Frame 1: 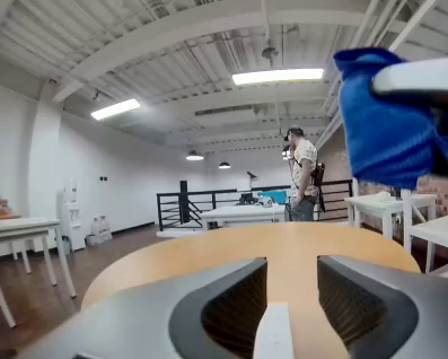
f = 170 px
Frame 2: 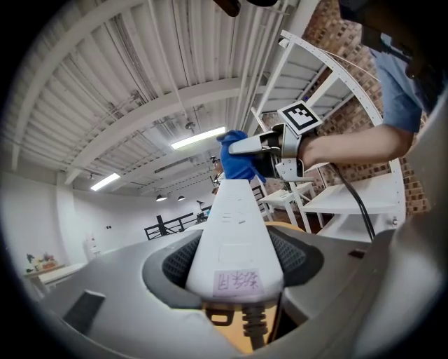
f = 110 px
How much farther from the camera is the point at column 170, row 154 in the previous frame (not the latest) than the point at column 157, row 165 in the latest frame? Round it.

8 ft

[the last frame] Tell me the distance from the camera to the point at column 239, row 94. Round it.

5 ft

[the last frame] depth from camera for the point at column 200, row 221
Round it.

7 ft

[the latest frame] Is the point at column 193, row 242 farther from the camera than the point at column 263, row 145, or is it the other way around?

the point at column 263, row 145

